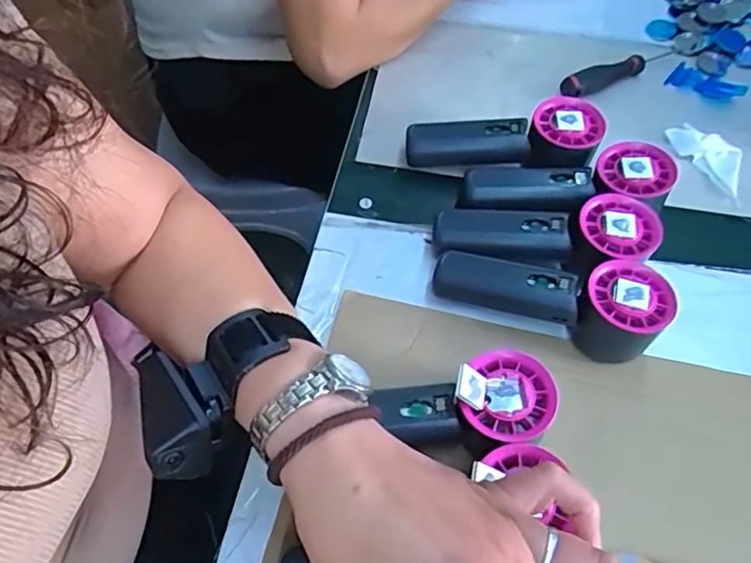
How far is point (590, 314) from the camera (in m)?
0.382
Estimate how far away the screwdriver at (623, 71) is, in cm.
55.5
